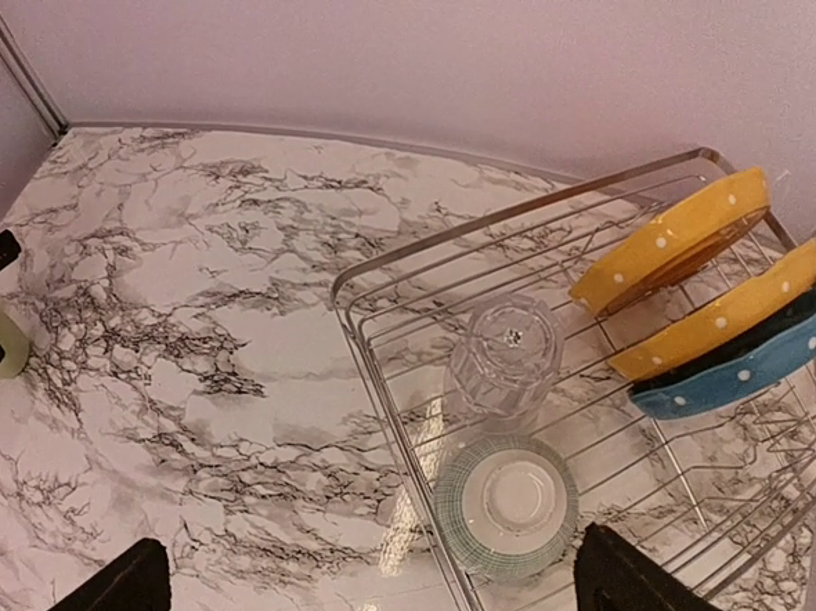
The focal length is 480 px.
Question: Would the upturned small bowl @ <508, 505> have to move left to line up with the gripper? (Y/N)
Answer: Y

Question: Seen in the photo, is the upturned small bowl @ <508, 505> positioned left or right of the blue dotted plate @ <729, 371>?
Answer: left

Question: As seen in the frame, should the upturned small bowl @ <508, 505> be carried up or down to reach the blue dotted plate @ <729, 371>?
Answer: up

